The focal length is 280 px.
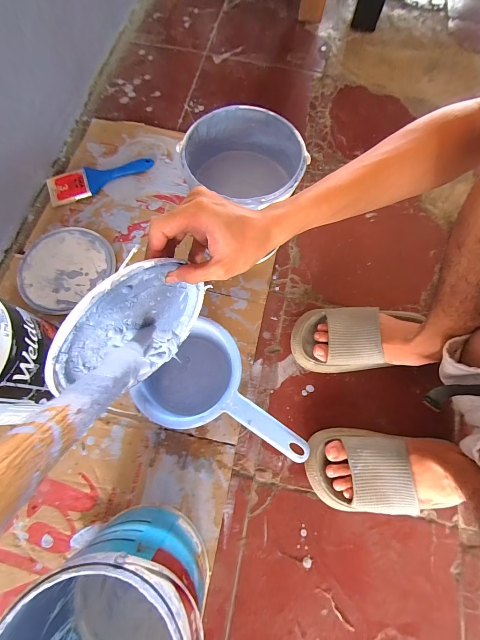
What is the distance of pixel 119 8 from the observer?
834 mm

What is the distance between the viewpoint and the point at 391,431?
47.1 centimetres

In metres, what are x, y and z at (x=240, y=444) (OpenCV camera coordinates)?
(0.001, 0.203, 0.465)

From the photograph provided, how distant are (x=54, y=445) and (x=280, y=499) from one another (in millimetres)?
433

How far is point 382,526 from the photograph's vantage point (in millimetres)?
428

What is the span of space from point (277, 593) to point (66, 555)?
308 millimetres

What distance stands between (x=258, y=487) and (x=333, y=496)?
0.113 m

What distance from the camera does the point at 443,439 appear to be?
1.518 feet

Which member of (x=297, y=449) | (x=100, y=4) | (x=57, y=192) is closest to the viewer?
(x=297, y=449)

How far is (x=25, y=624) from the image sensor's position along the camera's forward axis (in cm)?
31.3

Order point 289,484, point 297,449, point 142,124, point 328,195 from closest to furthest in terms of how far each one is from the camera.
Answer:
point 328,195 → point 297,449 → point 289,484 → point 142,124

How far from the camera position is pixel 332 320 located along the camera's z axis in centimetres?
48.2

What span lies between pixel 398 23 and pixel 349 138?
1.616ft

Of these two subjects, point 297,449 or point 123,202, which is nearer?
point 297,449

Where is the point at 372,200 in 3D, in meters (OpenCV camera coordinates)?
(0.139, -0.125, 0.297)

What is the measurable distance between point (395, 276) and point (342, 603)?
54.1cm

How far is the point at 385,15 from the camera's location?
810mm

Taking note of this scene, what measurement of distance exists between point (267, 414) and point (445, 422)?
0.328 m

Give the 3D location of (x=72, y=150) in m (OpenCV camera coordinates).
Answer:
(-0.370, -0.374, 0.627)

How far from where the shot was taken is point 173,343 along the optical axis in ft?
1.207

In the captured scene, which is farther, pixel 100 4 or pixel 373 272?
pixel 100 4

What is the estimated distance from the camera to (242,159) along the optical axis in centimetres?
52.0
